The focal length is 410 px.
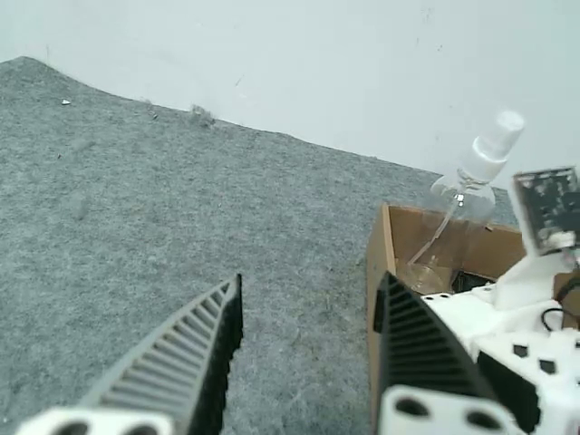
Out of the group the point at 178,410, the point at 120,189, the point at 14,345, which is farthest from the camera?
the point at 120,189

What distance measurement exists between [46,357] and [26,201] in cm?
18.6

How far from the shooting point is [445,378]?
83 millimetres

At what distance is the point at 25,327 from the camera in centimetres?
31.9

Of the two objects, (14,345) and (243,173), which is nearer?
(14,345)

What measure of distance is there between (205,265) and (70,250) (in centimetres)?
12.4

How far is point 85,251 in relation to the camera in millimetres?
383

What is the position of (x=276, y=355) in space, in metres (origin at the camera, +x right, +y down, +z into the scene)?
(-0.010, 0.111, 0.333)

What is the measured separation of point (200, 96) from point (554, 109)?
46.6 cm

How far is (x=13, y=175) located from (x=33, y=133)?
0.081 metres

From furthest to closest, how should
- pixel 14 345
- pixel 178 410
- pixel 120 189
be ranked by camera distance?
pixel 120 189 → pixel 14 345 → pixel 178 410

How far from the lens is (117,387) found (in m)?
0.084

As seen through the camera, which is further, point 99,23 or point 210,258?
point 99,23

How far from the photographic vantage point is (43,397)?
0.284 meters

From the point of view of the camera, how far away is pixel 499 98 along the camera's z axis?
50.8 cm

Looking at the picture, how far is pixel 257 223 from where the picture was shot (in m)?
0.444

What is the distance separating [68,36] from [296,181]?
0.398 m

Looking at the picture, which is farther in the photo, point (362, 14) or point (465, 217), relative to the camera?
point (362, 14)

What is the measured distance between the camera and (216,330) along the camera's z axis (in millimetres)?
101

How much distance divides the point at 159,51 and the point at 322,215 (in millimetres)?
331

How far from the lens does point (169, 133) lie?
540 mm

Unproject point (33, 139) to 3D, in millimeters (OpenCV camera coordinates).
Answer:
(-306, -97, 493)

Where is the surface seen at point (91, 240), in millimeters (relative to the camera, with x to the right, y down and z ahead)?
(-189, 20, 394)
